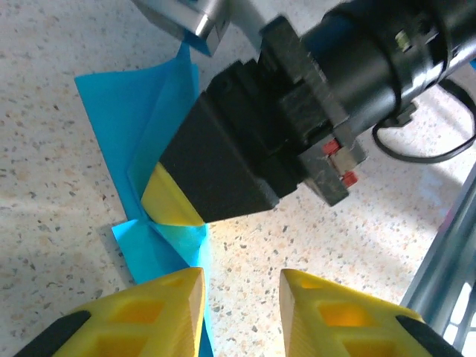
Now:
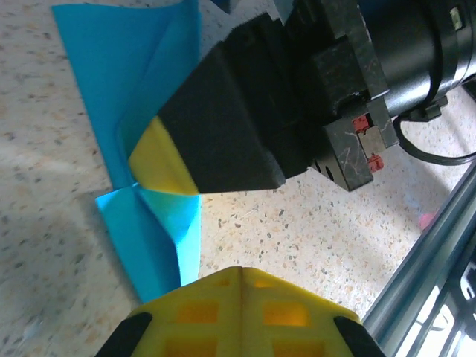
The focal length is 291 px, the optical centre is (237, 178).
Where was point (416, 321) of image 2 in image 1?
[451, 323]
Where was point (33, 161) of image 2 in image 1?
[52, 213]
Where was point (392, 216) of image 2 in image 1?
[402, 217]
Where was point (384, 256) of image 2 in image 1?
[400, 258]
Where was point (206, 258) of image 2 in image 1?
[216, 281]
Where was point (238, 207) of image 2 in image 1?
[241, 229]
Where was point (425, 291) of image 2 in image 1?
[455, 289]
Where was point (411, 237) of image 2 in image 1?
[427, 236]
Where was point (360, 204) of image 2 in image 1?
[365, 210]
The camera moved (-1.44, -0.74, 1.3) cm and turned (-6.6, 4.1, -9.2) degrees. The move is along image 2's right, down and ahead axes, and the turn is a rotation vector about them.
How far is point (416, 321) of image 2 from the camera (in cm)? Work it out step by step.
In image 1: (451, 323)
Lens distortion: small
Corrected for the turn = (451, 323) rotated by (6.6, -4.1, 9.2) degrees = (390, 305)
Disparity in x = 390 - 416 = -26 px
Pixels from centre = 390 - 237 = 153 px
Depth = (focal length * move right - pixels from centre * move ahead) / disparity = (291 * (-1.44) - 153 * 1.3) / (-26) = (-419.04 - 198.9) / (-26) = -617.94 / (-26) = 23.8 cm
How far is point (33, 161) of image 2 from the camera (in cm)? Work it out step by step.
In image 1: (52, 213)
Lens distortion: small
Corrected for the turn = (52, 213) rotated by (6.6, -4.1, 9.2) degrees = (21, 147)
Disparity in y = 147 - 161 = -14 px
Pixels from centre = 147 - 178 = -31 px
Depth = (focal length * move down - pixels from centre * move ahead) / disparity = (291 * (-0.74) - (-31) * 1.3) / (-14) = (-215.34 - (-40.3)) / (-14) = -175.04 / (-14) = 12.5 cm
